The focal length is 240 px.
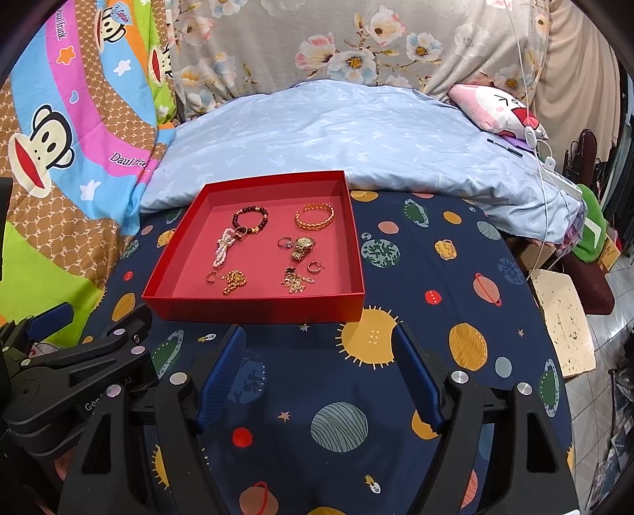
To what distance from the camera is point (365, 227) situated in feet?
1.137

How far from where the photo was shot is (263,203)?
399 mm

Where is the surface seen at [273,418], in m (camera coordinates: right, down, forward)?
(-0.040, 0.135, 0.187)

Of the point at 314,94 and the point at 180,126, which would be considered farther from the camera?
the point at 314,94

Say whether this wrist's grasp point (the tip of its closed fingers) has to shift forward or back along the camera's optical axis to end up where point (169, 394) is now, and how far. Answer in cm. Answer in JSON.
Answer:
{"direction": "back", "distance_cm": 7.0}

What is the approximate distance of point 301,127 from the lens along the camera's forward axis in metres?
0.578

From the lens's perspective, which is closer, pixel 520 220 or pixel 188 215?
pixel 188 215

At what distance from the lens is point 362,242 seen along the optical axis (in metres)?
0.326

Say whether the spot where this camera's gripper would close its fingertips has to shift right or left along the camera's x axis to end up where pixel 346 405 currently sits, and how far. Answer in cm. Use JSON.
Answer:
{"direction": "right", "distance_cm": 2.4}

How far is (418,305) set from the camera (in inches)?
10.04

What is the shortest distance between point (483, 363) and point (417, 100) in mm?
1070

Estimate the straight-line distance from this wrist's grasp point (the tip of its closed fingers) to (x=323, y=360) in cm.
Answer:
10.7

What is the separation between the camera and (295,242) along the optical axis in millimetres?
334

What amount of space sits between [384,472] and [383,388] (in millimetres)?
82

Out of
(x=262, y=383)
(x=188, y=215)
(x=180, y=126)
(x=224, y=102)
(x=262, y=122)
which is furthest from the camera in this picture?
(x=224, y=102)

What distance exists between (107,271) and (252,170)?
335 mm

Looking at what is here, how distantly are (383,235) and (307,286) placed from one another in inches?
5.20

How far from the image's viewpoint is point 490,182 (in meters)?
0.387

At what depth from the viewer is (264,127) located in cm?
60.2

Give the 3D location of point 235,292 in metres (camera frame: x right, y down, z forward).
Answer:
(-0.099, 0.031, 0.282)

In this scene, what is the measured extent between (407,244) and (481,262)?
0.374 ft

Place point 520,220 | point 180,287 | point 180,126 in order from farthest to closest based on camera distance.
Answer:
point 180,126 → point 520,220 → point 180,287

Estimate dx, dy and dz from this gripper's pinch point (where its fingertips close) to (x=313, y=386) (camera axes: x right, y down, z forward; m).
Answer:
(-0.006, 0.072, 0.077)

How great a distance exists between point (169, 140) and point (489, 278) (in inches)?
34.49

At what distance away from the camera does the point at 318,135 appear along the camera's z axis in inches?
20.75

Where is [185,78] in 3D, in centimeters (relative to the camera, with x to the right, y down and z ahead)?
(-60.5, -86.0, 74.5)

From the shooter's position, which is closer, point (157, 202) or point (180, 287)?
point (180, 287)
